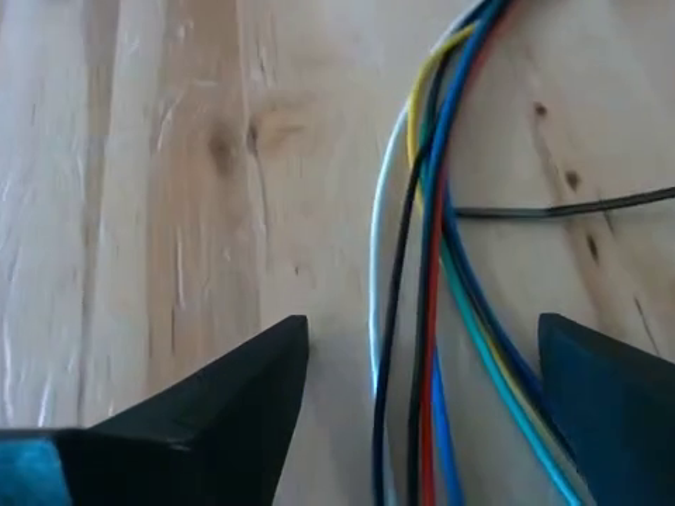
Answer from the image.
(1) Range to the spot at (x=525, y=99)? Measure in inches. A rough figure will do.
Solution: 5
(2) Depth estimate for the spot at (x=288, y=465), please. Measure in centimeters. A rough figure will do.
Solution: 10
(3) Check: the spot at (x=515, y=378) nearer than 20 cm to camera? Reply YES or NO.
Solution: YES.
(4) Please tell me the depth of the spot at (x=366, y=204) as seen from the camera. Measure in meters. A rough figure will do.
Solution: 0.12
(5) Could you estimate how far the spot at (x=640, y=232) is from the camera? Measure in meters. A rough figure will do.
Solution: 0.11
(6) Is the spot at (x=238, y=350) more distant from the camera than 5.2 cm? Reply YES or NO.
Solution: YES.
